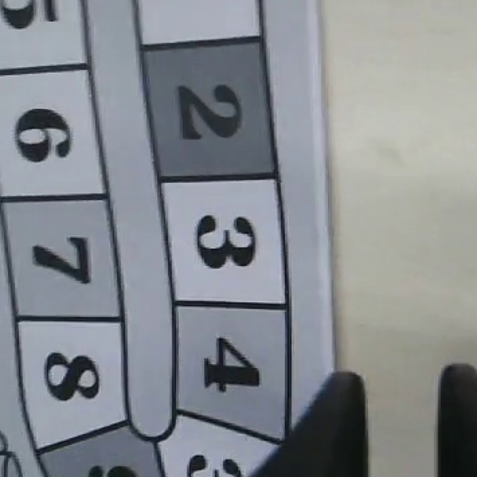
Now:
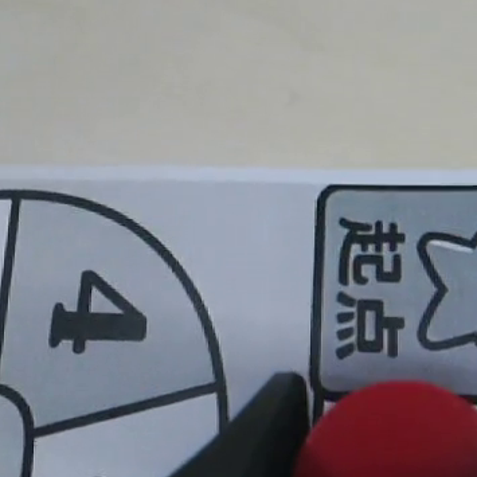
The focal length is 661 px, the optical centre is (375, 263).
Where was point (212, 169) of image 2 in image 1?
out of view
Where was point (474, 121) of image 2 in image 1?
out of view
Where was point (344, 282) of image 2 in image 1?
out of view
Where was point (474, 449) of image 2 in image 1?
moved
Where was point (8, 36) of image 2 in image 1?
out of view
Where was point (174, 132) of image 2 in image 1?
out of view
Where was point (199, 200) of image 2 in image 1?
out of view
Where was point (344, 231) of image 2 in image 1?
out of view
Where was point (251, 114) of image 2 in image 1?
out of view
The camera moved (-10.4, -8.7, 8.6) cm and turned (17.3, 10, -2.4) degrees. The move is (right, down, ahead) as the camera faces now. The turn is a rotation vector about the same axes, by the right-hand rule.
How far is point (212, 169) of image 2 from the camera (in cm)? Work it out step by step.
Match in image 1: out of view, so can't triangulate
Depth by eye ≈ 16.9 cm
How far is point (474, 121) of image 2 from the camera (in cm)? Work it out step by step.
Match in image 1: out of view, so can't triangulate
Depth by eye ≈ 16.9 cm
